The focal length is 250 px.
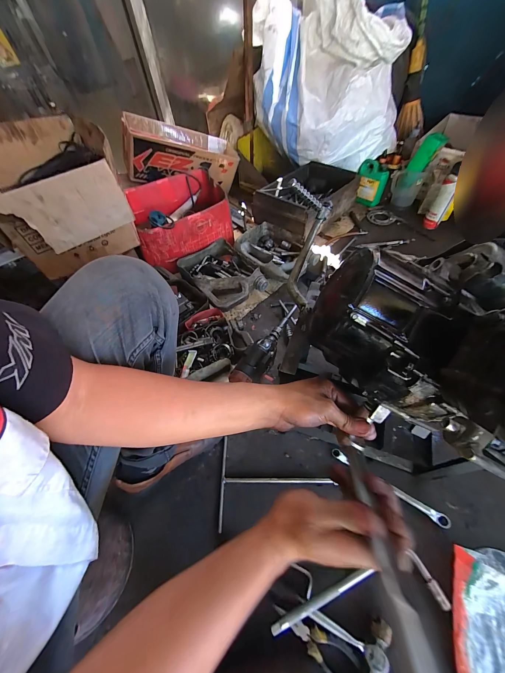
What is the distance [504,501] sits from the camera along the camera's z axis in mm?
531

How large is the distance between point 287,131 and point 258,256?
624mm

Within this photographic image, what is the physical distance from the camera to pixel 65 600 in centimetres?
25.0

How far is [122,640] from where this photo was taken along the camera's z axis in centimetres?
23.4

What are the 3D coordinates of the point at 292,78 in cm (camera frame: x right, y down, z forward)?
(15.9, -103.9, 100.2)

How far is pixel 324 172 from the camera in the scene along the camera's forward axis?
46.72 inches

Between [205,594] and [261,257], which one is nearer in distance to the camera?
[205,594]

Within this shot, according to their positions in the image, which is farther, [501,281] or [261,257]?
[261,257]

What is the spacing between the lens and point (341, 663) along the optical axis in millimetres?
423

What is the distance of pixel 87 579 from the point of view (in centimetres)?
41.9

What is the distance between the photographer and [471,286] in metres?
0.269

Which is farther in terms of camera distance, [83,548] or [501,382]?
[83,548]

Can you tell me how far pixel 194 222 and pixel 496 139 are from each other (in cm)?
118.4

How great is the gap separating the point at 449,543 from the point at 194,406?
24.84 inches

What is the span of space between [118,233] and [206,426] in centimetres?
68.2

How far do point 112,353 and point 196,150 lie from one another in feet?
3.838

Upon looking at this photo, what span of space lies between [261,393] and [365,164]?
4.325ft

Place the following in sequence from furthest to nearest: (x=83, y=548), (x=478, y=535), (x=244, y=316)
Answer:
(x=244, y=316)
(x=478, y=535)
(x=83, y=548)

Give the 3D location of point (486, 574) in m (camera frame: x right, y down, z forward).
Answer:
(0.421, 0.427, 0.447)

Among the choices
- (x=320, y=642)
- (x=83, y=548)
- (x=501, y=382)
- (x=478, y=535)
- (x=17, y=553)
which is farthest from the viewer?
(x=478, y=535)

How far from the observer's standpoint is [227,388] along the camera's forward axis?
1.070 ft

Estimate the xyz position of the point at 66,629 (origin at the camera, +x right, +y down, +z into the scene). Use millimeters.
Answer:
(-236, 372, 316)

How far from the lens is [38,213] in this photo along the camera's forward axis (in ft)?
1.783
